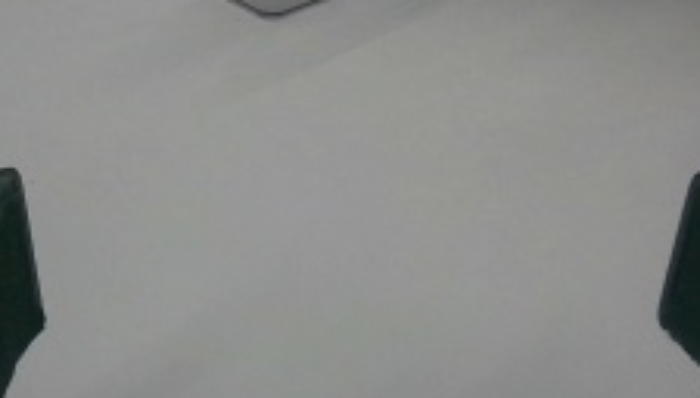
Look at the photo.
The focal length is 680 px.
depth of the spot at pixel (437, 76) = 29 centimetres
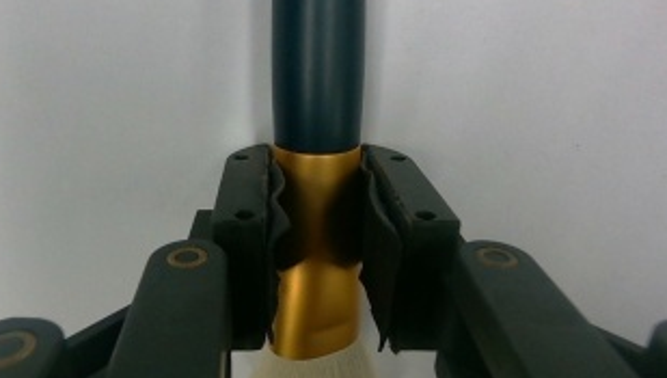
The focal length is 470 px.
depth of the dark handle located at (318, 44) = 8 centimetres
